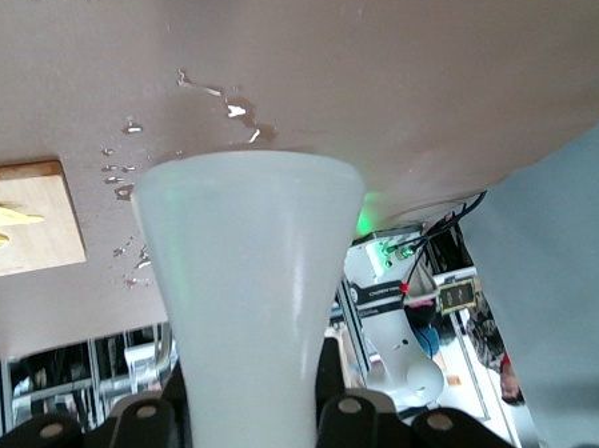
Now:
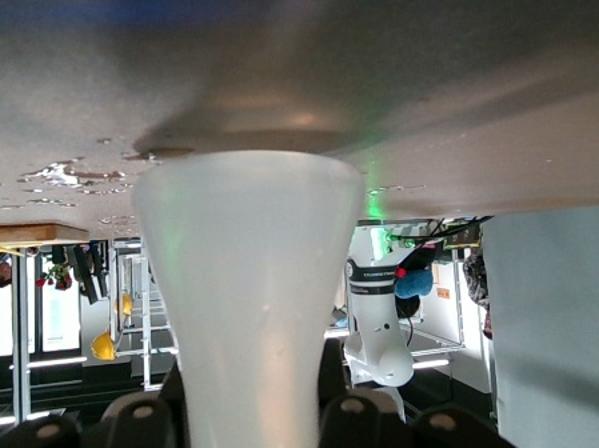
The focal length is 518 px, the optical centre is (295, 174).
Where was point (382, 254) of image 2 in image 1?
[382, 269]
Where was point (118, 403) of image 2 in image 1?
on the gripper
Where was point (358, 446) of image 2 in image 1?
on the gripper
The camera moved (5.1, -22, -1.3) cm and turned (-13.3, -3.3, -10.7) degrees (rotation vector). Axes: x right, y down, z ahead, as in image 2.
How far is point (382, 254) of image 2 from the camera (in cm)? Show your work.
Match in image 1: (382, 269)
Lens distortion: small
With the camera's turn undone = (382, 269) rotated by (13.3, 3.3, 10.7) degrees = (403, 166)
Parallax in y = 166 - 254 = -88 px
Pixels from centre = 166 - 174 = -8 px
Depth = (focal length · move down - pixels from centre · move ahead) / parallax = (518 · (-22) - (-8) · (-1.3)) / (-88) = (-11396 - 10.4) / (-88) = -11406.4 / (-88) = 129.6 cm
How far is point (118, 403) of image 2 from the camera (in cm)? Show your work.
Match in image 1: it moves with the camera, so can't triangulate
Estimated depth ≈ 12.5 cm
